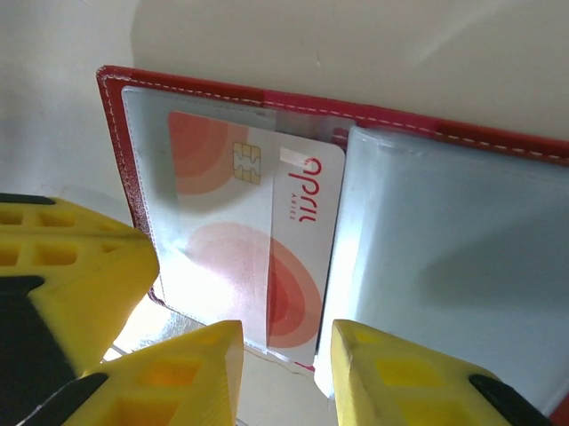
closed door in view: no
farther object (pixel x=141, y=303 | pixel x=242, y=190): pixel x=141, y=303
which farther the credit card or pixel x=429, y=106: the credit card
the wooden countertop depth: not in view
